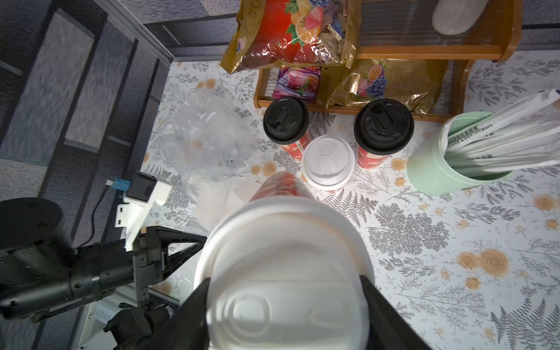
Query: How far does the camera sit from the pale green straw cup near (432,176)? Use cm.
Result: ~35.9 centimetres
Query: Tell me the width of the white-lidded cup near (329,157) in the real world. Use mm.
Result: ~86 millimetres
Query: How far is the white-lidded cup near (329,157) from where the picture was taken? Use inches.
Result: ~12.7 inches
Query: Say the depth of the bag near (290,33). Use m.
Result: ~0.351 metres
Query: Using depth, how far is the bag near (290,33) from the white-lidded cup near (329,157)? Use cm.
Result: ~22.1 centimetres
